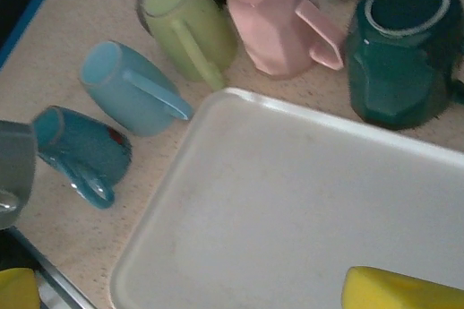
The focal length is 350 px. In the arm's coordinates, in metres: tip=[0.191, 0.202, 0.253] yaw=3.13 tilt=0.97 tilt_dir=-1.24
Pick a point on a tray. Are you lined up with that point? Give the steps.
Tray: at (281, 195)
Where the gripper would land if lowered straight down: (317, 303)
Offset right in the picture ~ -0.018 m
Offset up in the picture ~ 0.096 m
Picture right, in the arm's axes = (cos(yaw), sin(yaw)) = (cos(3.13), sin(3.13)) = (-1.000, 0.012)
Picture up, in the arm's axes = (-sin(yaw), cos(yaw)) = (-0.012, -1.000)
Move = offset right * picture right + offset up * picture up = -0.018 * (-1.000, 0.012) + 0.096 * (-0.012, -1.000) = (0.017, -0.096) m
Target = tip + move = (0.191, 0.202) + (0.017, -0.096) = (0.208, 0.106) m
Length of the move = sqrt(0.017**2 + (-0.096)**2) = 0.097 m
Lined up (within 0.02 m)? 0.097 >= 0.02, so no
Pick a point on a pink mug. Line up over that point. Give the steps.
Pink mug: at (287, 35)
Where the gripper would land if lowered straight down: (317, 303)
Offset right in the picture ~ 0.017 m, ignoring height (the point only appears left of the landing spot because of the viewpoint)
Offset up in the picture ~ 0.223 m
Picture right, in the arm's axes = (cos(yaw), sin(yaw)) = (cos(3.13), sin(3.13)) = (-1.000, 0.012)
Picture up, in the arm's axes = (-sin(yaw), cos(yaw)) = (-0.012, -1.000)
Move = offset right * picture right + offset up * picture up = 0.017 * (-1.000, 0.012) + 0.223 * (-0.012, -1.000) = (-0.020, -0.223) m
Target = tip + move = (0.191, 0.202) + (-0.020, -0.223) = (0.171, -0.021) m
Length of the move = sqrt((-0.020)**2 + (-0.223)**2) = 0.224 m
Lined up to begin with (within 0.02 m)? 0.224 >= 0.02, so no
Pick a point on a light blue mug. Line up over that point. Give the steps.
Light blue mug: at (125, 84)
Where the gripper would land if lowered straight down: (317, 303)
Offset right in the picture ~ -0.143 m
Offset up in the picture ~ 0.208 m
Picture right, in the arm's axes = (cos(yaw), sin(yaw)) = (cos(3.13), sin(3.13)) = (-1.000, 0.012)
Picture up, in the arm's axes = (-sin(yaw), cos(yaw)) = (-0.012, -1.000)
Move = offset right * picture right + offset up * picture up = -0.143 * (-1.000, 0.012) + 0.208 * (-0.012, -1.000) = (0.141, -0.210) m
Target = tip + move = (0.191, 0.202) + (0.141, -0.210) = (0.332, -0.008) m
Length of the move = sqrt(0.141**2 + (-0.210)**2) = 0.253 m
Lined up to begin with (within 0.02 m)? 0.253 >= 0.02, so no
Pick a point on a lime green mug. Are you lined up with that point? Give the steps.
Lime green mug: at (187, 23)
Where the gripper would land if lowered straight down: (317, 303)
Offset right in the picture ~ -0.072 m
Offset up in the picture ~ 0.258 m
Picture right, in the arm's axes = (cos(yaw), sin(yaw)) = (cos(3.13), sin(3.13)) = (-1.000, 0.012)
Picture up, in the arm's axes = (-sin(yaw), cos(yaw)) = (-0.012, -1.000)
Move = offset right * picture right + offset up * picture up = -0.072 * (-1.000, 0.012) + 0.258 * (-0.012, -1.000) = (0.069, -0.259) m
Target = tip + move = (0.191, 0.202) + (0.069, -0.259) = (0.260, -0.057) m
Length of the move = sqrt(0.069**2 + (-0.259)**2) = 0.268 m
Lined up (within 0.02 m)? 0.268 >= 0.02, so no
